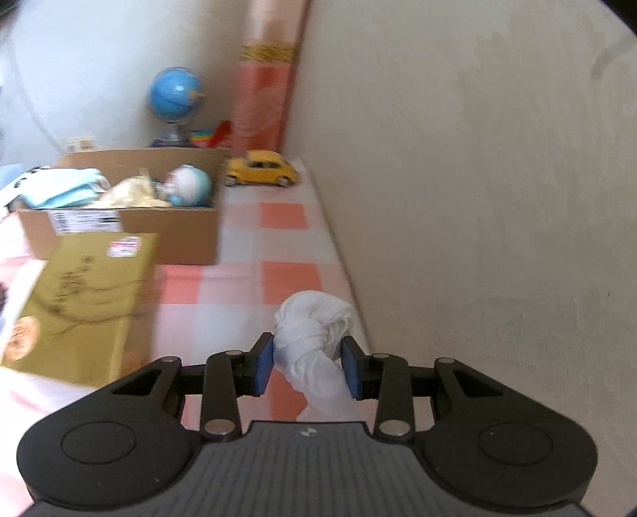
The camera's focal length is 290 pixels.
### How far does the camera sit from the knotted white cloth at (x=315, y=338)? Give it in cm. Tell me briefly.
13.2 centimetres.

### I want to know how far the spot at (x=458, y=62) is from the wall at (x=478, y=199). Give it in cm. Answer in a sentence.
I get 8.9 centimetres.

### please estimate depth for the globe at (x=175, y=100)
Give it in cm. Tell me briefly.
Roughly 82.0 centimetres.

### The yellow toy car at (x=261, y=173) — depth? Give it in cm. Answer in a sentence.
The camera is 39.5 centimetres from the yellow toy car at (x=261, y=173).

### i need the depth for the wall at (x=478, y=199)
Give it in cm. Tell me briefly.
Estimated at 13.0 centimetres.

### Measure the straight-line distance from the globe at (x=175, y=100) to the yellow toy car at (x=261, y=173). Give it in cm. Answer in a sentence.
They're about 73.5 centimetres apart.

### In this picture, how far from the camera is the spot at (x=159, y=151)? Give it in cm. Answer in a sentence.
It's roughly 30.2 centimetres from the lens.

